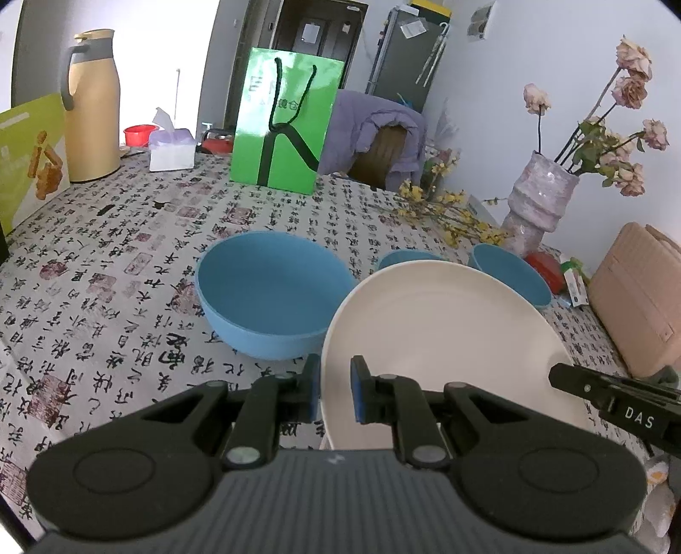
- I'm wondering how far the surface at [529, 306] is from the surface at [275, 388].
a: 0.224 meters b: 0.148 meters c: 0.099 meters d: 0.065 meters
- a
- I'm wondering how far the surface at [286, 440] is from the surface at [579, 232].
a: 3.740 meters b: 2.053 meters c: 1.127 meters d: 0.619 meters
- c
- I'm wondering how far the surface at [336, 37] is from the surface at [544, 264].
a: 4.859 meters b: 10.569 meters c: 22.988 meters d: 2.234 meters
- a
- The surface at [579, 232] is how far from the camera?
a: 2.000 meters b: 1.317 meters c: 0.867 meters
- c
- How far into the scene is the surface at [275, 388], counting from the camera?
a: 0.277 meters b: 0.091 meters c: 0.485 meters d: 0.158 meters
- b
